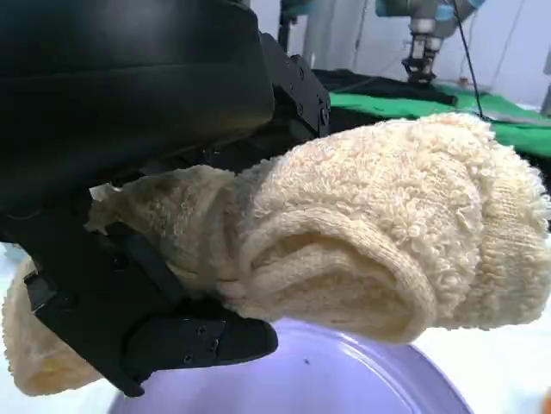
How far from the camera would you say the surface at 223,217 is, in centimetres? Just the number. 9.2
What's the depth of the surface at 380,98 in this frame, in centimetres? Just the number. 83.1
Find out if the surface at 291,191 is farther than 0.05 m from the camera yes
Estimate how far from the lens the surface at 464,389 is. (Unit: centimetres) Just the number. 23.1
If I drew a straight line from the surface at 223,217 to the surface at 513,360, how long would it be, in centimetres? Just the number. 28.1
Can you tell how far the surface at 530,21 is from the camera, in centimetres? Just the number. 140.0
